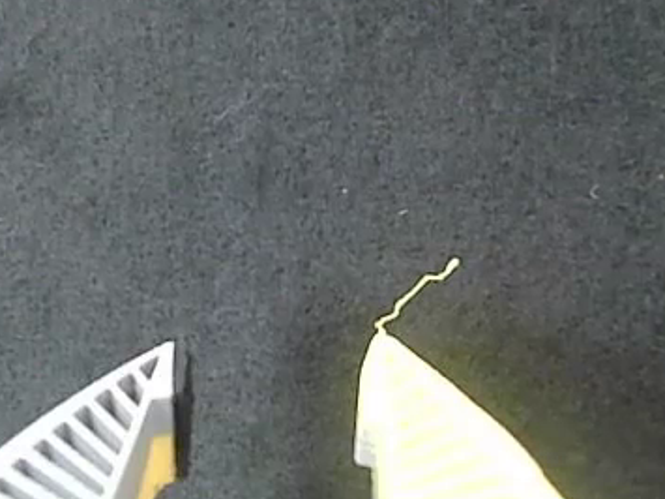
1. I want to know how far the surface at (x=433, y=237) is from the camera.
around 14.9 centimetres
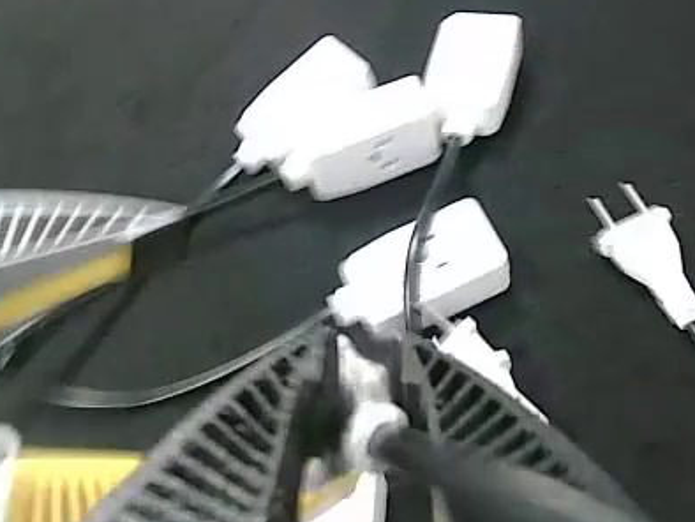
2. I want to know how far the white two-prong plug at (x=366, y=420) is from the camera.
around 12.0 centimetres
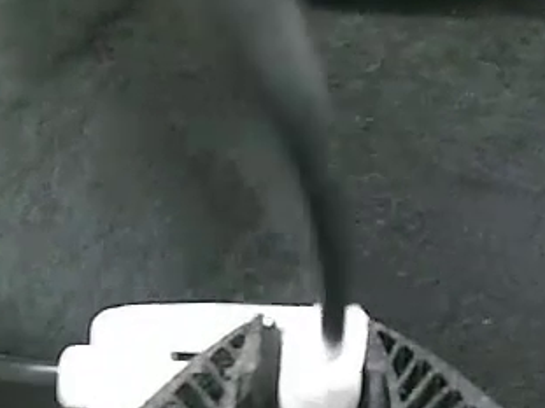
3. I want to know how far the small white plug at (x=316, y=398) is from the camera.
around 12.2 centimetres
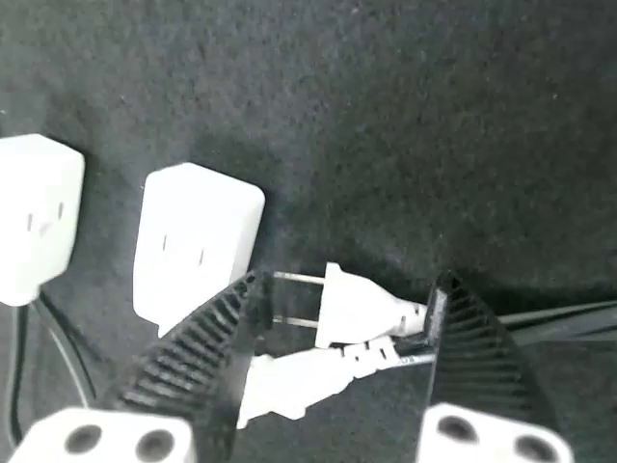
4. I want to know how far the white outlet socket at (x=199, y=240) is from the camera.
around 12.5 centimetres
